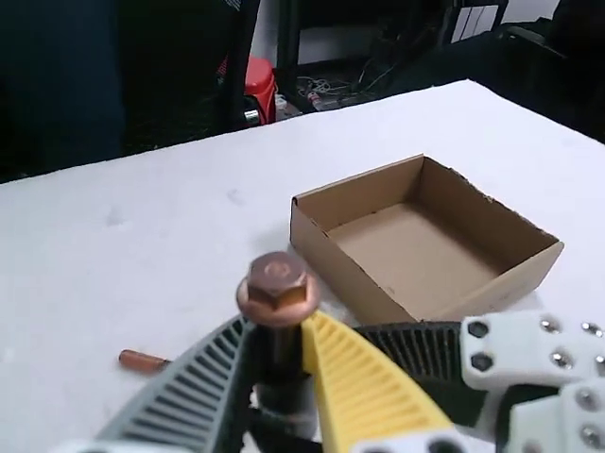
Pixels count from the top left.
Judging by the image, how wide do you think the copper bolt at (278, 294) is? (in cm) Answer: About 1.9 cm
